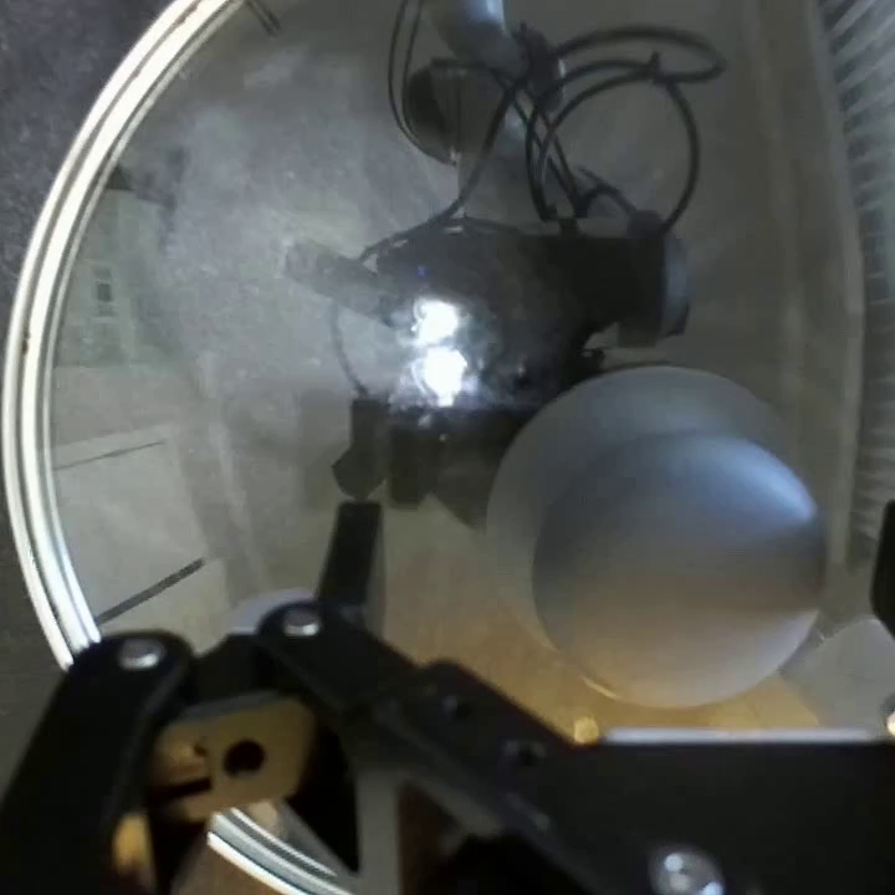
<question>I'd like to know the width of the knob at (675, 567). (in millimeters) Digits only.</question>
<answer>49</answer>
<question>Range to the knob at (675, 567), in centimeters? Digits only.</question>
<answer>15.4</answer>
